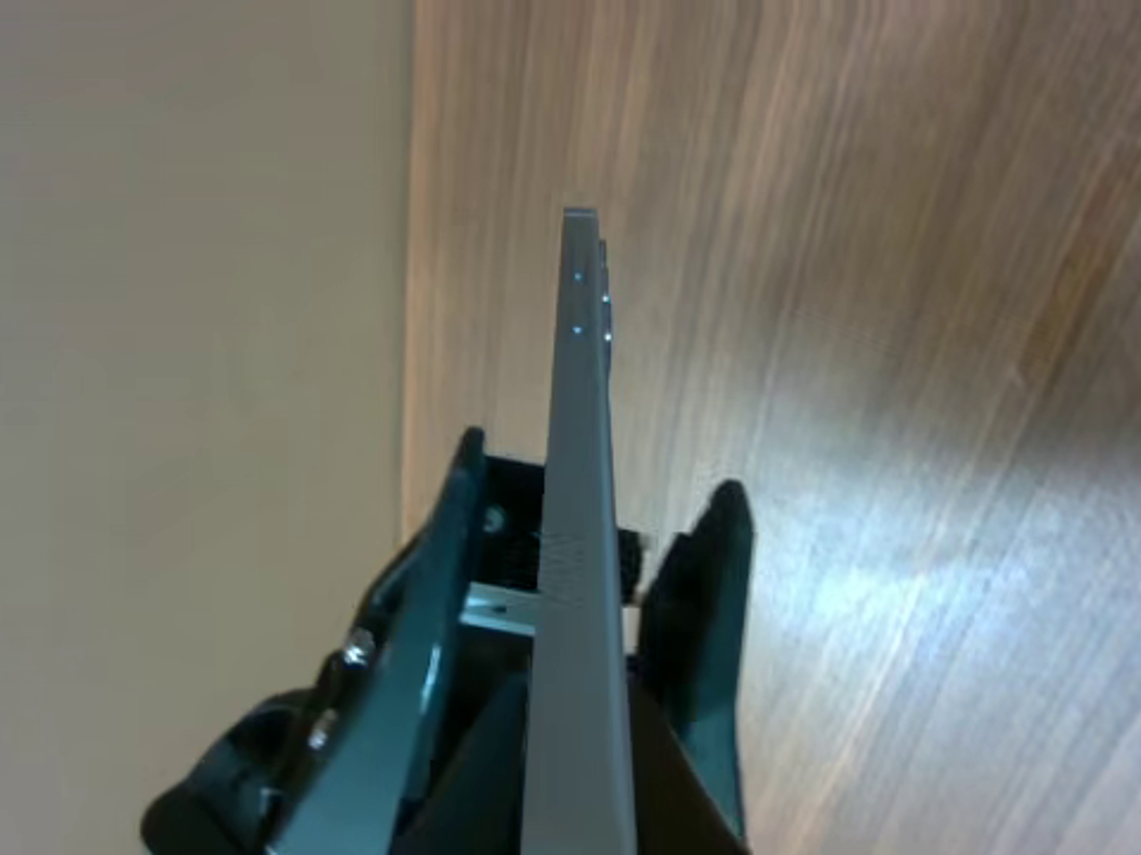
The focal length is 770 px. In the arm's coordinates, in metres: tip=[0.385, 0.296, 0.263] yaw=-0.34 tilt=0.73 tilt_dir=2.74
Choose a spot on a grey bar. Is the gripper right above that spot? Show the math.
Grey bar: at (578, 792)
Going straight down, the gripper lands at: (747, 572)
Gap right in the picture: about 0.018 m, after correcting for the viewing angle (in raw pixels, the point is left of the landing spot)
Gap up in the picture: about 0.015 m, after correcting for the viewing angle (in raw pixels, the point is below the landing spot)
Picture right, in the arm's axes = (cos(yaw), sin(yaw)) = (cos(-0.34), sin(-0.34)) = (0.943, -0.333)
Picture up, in the arm's axes = (-sin(yaw), cos(yaw)) = (0.333, 0.943)
Move = gap right * picture right + gap up * picture up = 0.018 * (0.943, -0.333) + 0.015 * (0.333, 0.943) = (0.022, 0.008) m
Target = tip + move = (0.385, 0.296) + (0.022, 0.008) = (0.407, 0.304) m
Distance to move = sqrt(0.022^2 + 0.008^2) = 0.023 m
Lined up (within 0.02 m)? 0.023 >= 0.02, so no
